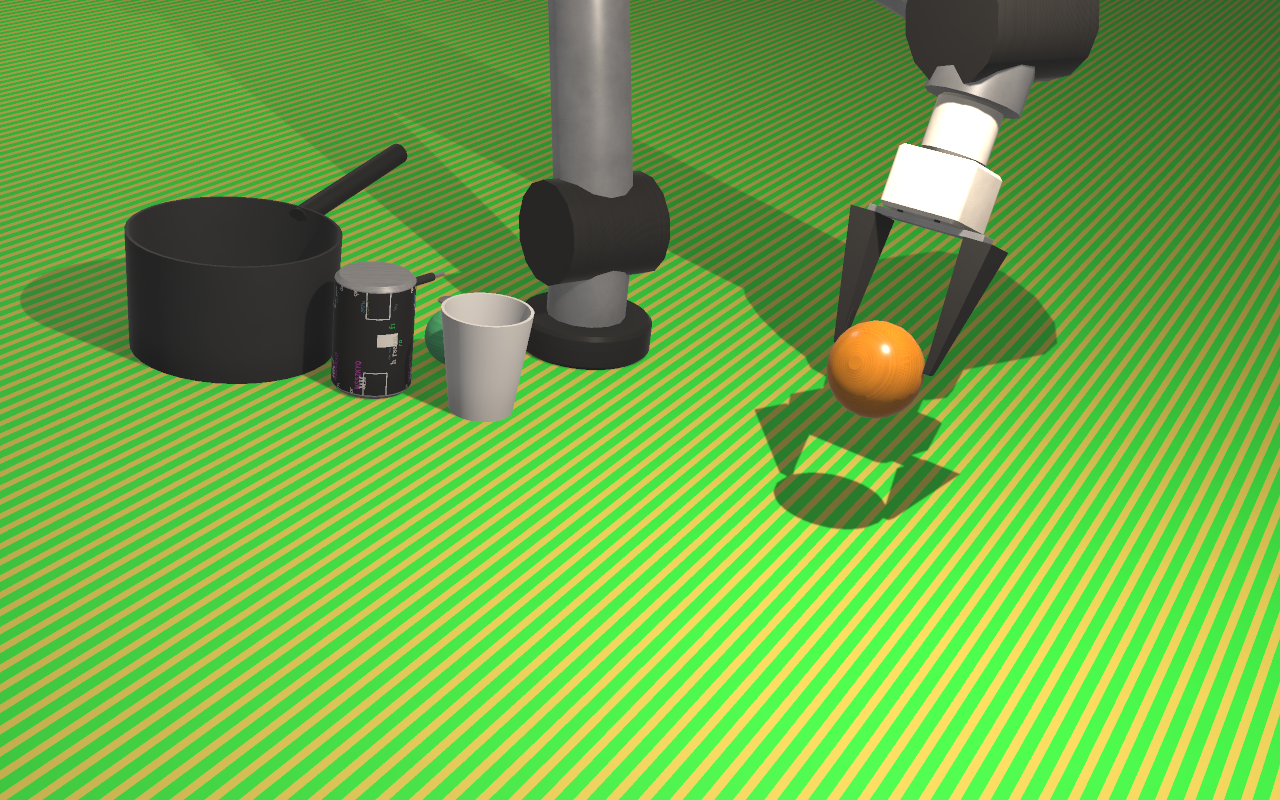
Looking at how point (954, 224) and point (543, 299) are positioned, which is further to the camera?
point (543, 299)

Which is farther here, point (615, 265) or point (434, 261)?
point (434, 261)

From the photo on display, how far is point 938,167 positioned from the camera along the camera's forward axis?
4.536 feet

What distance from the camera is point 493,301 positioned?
1.626m

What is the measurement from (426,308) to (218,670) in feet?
2.308

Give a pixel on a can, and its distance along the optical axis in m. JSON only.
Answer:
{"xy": [373, 329], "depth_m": 1.590}

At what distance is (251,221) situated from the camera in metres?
1.757

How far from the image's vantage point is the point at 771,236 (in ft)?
7.145

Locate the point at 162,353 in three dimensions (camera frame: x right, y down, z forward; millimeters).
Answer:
(-437, -43, 1619)

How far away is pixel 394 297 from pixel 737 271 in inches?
22.55

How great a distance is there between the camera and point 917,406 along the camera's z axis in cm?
173.9

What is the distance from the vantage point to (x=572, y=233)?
1673 millimetres

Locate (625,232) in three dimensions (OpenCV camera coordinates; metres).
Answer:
(-0.014, -0.162, 1.705)

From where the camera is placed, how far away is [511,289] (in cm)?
191.7

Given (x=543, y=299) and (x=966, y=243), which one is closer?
(x=966, y=243)

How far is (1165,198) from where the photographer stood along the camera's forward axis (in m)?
2.522

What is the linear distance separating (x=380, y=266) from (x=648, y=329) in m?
0.289

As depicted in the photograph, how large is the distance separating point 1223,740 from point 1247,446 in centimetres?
55.4
